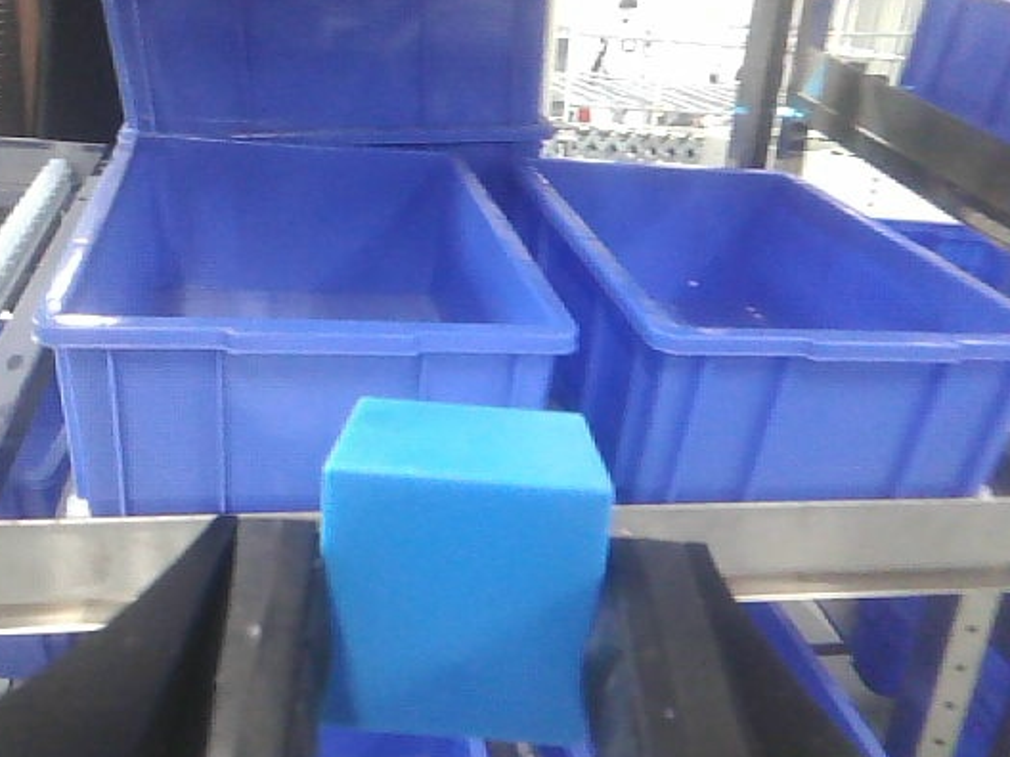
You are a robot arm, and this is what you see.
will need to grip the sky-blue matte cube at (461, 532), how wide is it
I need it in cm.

It's about 3.2 cm across.

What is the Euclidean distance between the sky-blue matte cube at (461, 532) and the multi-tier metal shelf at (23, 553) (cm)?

Straight line: 60.6 cm.

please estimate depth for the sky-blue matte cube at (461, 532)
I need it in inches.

Depth: 4.1 in.

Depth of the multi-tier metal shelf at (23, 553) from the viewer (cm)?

63.5 cm, roughly.

